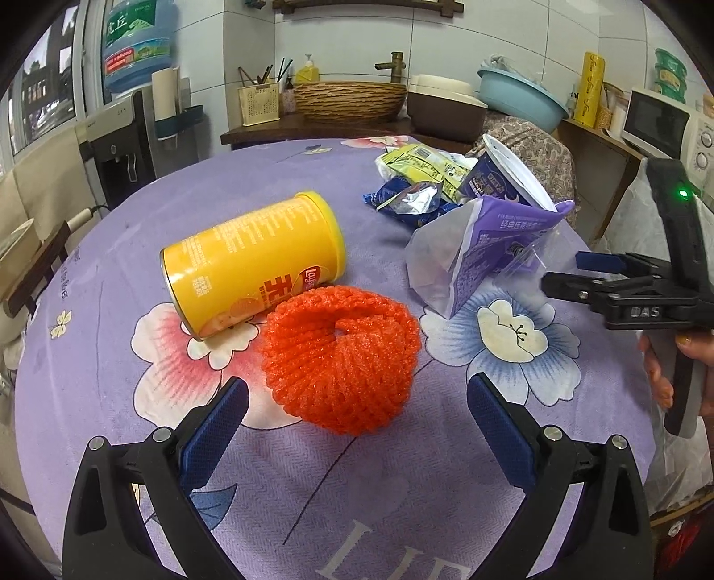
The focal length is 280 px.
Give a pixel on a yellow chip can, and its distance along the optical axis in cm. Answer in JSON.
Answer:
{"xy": [254, 263], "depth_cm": 14.8}

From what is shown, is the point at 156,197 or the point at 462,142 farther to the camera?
the point at 462,142

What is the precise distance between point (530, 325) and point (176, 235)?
1.166ft

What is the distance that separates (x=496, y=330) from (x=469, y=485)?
4.52 inches

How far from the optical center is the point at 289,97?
33.45 inches

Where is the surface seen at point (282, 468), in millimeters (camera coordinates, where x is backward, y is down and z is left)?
(-117, 86, 39)

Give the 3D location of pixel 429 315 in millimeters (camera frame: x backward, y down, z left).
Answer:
(-193, 11, -51)

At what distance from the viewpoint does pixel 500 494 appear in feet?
0.353

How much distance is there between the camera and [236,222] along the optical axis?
0.509 ft

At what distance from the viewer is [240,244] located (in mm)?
146

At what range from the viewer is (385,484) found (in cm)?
11.5

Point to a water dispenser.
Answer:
(134, 89)

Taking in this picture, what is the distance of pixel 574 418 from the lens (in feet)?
0.439

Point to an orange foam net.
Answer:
(341, 357)

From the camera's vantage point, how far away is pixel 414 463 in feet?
0.403

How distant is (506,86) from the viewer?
1.834ft

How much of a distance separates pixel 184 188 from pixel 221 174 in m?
0.060

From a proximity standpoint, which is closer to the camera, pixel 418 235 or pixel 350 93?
pixel 418 235

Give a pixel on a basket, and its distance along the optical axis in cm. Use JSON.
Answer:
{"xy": [350, 100], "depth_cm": 63.8}

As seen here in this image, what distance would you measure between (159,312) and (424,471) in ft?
0.719

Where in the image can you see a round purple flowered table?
(111, 250)

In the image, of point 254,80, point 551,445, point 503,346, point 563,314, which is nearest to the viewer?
point 551,445
